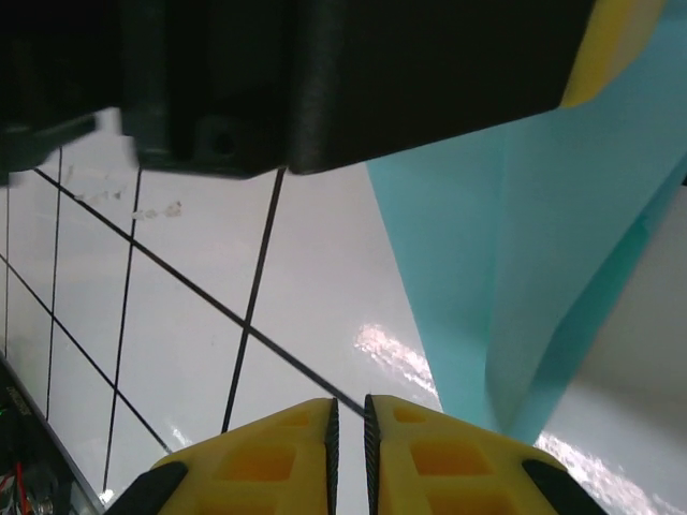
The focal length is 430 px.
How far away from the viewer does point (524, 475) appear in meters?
0.058

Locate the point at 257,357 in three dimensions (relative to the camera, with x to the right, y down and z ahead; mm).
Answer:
(-36, 40, 179)

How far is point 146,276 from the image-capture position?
0.227m

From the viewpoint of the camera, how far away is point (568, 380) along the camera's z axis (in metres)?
0.107

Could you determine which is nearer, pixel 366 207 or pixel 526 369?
pixel 526 369

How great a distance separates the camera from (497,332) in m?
0.117

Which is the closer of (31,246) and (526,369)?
(526,369)

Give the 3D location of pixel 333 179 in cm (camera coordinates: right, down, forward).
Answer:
(-0.3, -2.8, 14.5)

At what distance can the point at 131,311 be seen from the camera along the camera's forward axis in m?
0.241

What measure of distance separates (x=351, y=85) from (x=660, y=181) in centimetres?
8.1

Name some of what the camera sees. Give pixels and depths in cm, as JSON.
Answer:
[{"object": "paper", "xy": [515, 268], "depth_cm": 11.2}]

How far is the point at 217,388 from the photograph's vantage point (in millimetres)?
198

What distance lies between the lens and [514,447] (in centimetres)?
6.6

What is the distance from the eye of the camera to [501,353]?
117 millimetres

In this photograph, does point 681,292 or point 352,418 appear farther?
point 352,418

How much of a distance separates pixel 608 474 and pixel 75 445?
35.1 centimetres

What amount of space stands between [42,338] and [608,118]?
0.396m

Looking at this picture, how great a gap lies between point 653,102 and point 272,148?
8.6cm
